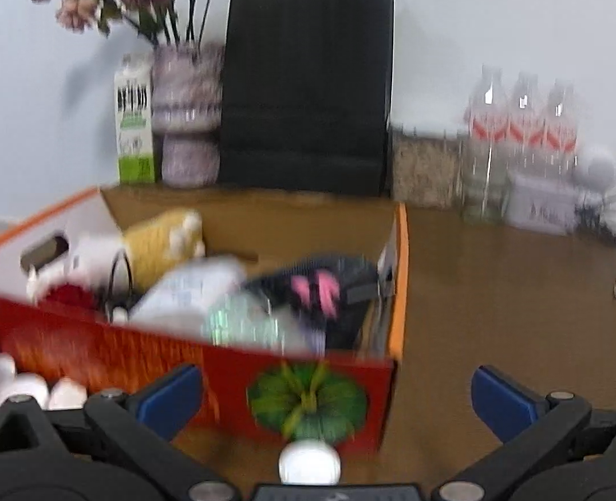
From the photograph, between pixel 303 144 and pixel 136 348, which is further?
pixel 303 144

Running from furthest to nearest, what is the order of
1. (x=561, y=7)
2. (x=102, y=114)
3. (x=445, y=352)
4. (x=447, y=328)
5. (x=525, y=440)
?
1. (x=102, y=114)
2. (x=561, y=7)
3. (x=447, y=328)
4. (x=445, y=352)
5. (x=525, y=440)

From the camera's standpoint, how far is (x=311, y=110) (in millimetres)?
598

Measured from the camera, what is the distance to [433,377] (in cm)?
26.8

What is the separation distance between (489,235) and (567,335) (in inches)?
9.16

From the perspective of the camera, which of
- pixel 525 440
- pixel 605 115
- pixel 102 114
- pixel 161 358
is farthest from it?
pixel 102 114

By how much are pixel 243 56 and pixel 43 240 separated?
405 millimetres

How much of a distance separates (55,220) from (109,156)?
0.549 metres

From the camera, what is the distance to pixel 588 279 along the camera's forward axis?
40.4cm

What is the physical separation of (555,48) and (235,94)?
0.524 metres

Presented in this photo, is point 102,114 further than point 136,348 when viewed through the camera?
Yes

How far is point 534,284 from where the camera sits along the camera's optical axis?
39.2 cm

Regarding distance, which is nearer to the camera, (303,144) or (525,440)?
(525,440)

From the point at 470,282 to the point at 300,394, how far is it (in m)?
0.262

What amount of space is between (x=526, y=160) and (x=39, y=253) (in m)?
0.641

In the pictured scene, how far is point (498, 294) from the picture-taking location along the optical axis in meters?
0.372

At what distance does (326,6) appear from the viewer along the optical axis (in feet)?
1.757

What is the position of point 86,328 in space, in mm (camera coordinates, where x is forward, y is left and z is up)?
(203, 118, -40)

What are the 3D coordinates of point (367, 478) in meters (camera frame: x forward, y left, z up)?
(0.194, -0.029, -0.116)

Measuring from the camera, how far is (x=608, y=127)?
576mm

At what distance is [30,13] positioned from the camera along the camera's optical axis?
2.502ft

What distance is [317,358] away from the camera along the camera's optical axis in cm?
18.0

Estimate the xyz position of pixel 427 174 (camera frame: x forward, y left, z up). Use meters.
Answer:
(0.595, -0.171, 0.111)
